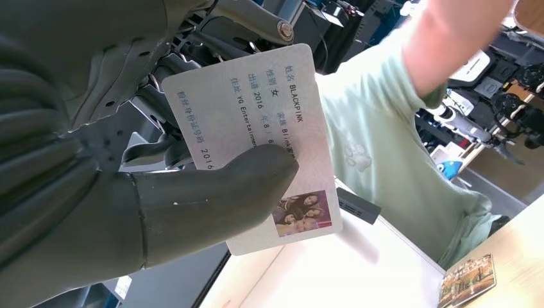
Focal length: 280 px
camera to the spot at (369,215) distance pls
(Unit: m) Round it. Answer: The z-distance from the camera to the spot at (369,215) is 0.4 m.
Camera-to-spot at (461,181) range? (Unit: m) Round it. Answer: Seen from the camera, the spot at (461,181) lies at a depth of 2.2 m.
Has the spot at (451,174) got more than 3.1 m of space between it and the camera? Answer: No
